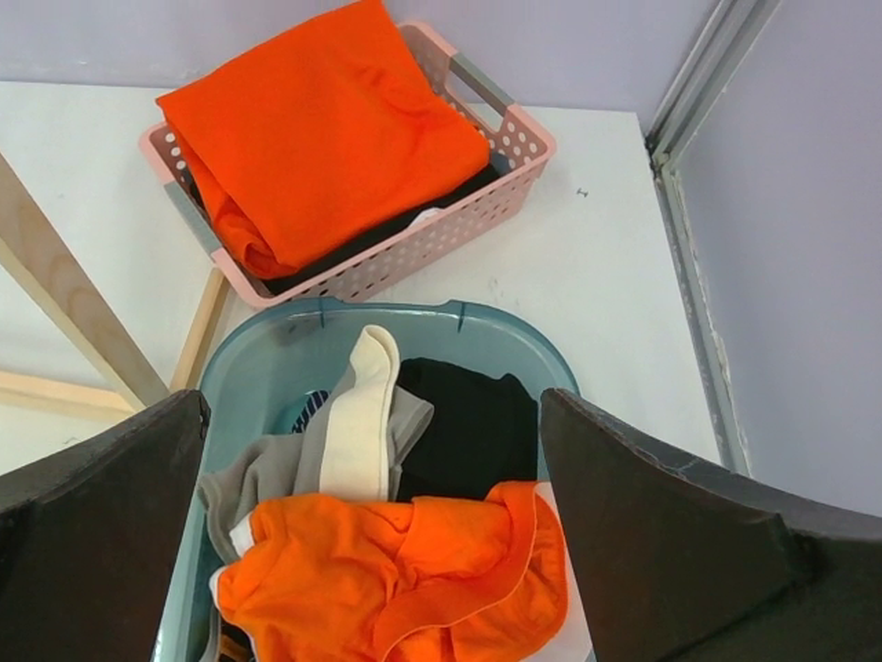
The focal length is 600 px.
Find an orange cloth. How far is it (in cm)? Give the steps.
Position in the image: (324, 141)
Opposite edges: (203, 197), (427, 80)
Apparent span = √((427 - 203)² + (197 - 80)²) = 253 px
True span ≈ 21.4 cm
Distance from the camera = focal length · true span / apparent span = 600 · 21.4 / 253 = 50.8 cm
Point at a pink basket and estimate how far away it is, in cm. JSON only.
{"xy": [425, 242], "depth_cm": 48.3}
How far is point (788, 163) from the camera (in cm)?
47.1
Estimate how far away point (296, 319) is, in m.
0.412
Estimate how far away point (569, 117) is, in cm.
63.0
